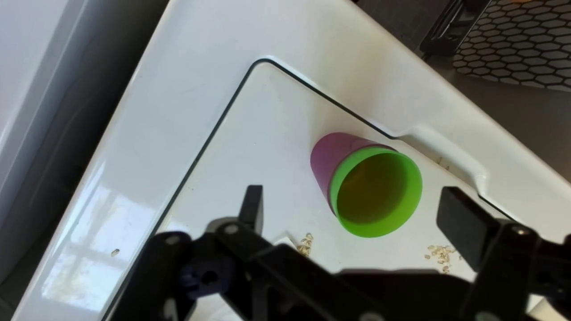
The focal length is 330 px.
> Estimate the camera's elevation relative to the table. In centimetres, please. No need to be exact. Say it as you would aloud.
Thirty-two centimetres
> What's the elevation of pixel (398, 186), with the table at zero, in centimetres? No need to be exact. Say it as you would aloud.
Eight centimetres
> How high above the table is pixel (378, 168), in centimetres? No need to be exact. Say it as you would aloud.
Five centimetres
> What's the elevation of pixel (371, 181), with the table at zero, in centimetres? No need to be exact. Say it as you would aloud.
Five centimetres
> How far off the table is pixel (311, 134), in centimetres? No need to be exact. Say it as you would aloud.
Zero centimetres
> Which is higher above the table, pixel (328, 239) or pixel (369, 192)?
Pixel (369, 192)
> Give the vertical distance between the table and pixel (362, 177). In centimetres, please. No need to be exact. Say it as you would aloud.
Four centimetres
